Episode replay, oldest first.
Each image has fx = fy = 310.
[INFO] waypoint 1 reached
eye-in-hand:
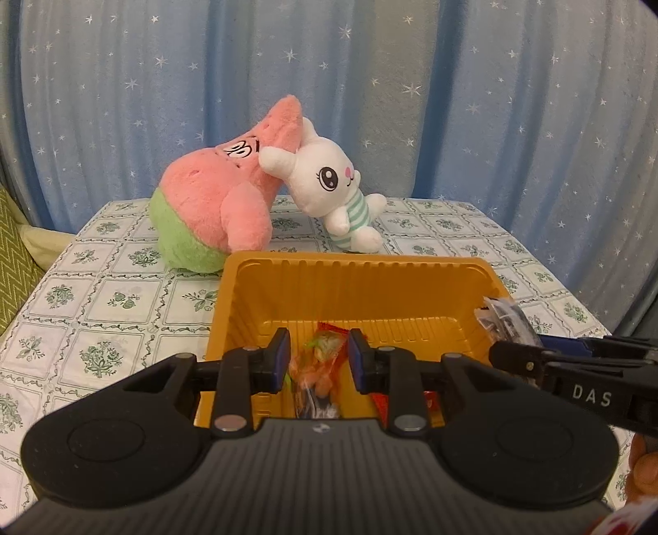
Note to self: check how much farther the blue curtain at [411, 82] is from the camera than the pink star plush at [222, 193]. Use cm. 17.7 centimeters.
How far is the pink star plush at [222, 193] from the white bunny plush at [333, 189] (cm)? 12.8 centimeters.
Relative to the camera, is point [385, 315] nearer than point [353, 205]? Yes.
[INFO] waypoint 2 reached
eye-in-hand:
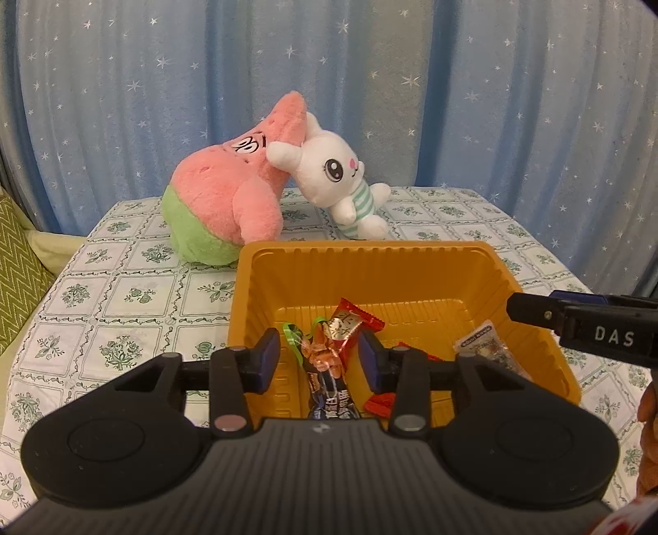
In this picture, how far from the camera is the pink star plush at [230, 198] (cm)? 30.8 centimeters.
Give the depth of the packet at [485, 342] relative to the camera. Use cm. 25.1 centimeters.
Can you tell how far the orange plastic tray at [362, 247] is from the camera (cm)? 29.3 centimeters.
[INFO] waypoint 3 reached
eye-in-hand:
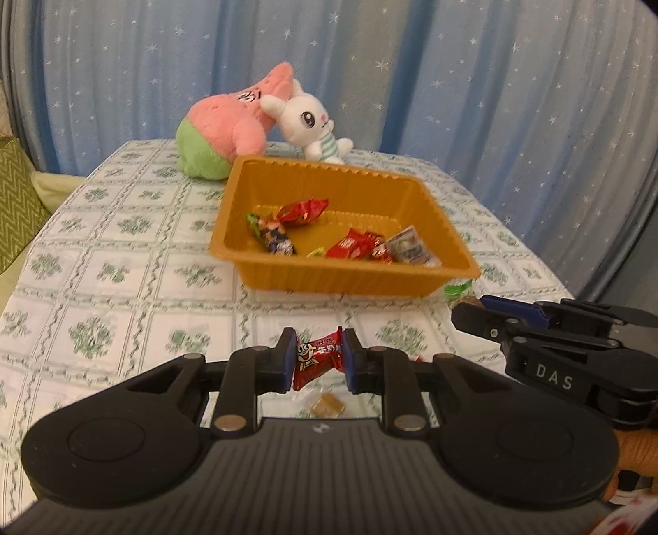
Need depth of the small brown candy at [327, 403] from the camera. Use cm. 21.2 centimeters.
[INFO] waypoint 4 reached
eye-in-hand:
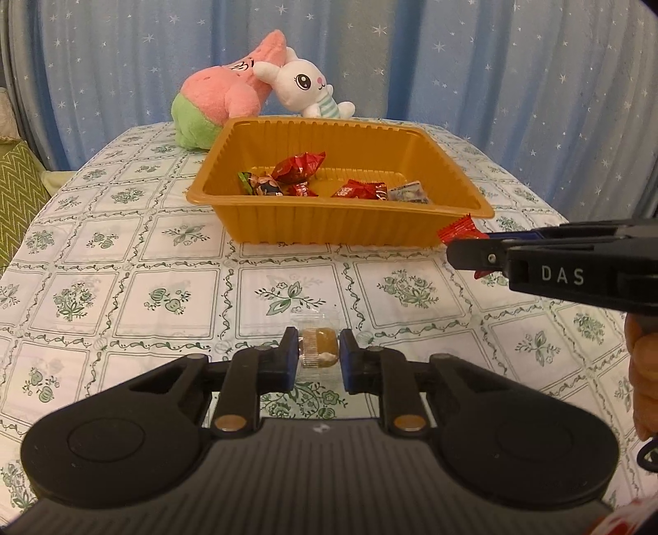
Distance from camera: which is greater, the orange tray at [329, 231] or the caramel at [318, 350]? The orange tray.
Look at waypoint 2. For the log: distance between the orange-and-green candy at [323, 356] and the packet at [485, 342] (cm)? 15.6 centimeters.
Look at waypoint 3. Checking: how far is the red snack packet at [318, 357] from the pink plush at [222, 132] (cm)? 37.8 centimeters.
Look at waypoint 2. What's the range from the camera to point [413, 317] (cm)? 31.0 centimeters.
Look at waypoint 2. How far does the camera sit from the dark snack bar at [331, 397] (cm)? 20.8 centimeters.
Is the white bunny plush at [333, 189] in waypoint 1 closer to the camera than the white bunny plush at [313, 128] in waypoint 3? Yes.
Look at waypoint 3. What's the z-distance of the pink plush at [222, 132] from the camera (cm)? 40.3 centimeters.
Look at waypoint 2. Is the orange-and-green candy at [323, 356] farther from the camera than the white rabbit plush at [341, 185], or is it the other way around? The white rabbit plush.
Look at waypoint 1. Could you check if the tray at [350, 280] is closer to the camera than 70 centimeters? Yes.
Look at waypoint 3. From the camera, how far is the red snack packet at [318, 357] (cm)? 14.1 centimeters.
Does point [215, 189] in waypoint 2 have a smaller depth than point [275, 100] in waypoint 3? Yes.
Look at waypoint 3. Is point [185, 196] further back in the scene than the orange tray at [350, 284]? Yes.
